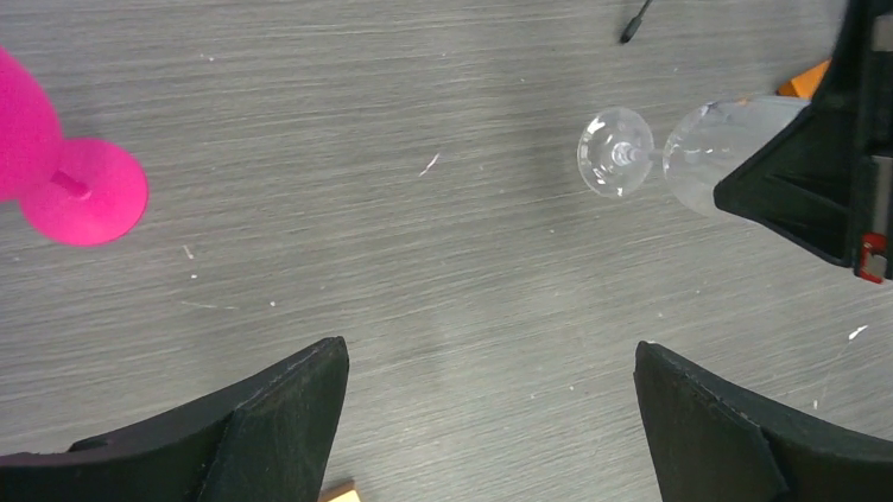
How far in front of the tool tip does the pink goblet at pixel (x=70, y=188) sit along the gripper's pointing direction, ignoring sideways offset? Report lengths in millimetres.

181 millimeters

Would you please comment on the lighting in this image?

Fairly even, moderately bright lighting

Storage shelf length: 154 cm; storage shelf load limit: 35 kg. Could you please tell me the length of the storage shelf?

The storage shelf is 154 cm long.

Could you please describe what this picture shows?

A wrist or hand-held camera looks down at a grey wood-grain surface with a bright pink goblet at the left, a clear goblet at the right next to a black gripper-like device, and dark gripper fingers along the bottom edge.

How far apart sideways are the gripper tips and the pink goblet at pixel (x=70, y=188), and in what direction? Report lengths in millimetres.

275 millimeters to the left

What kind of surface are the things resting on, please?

They are on a grey surface with a wood-grain pattern.

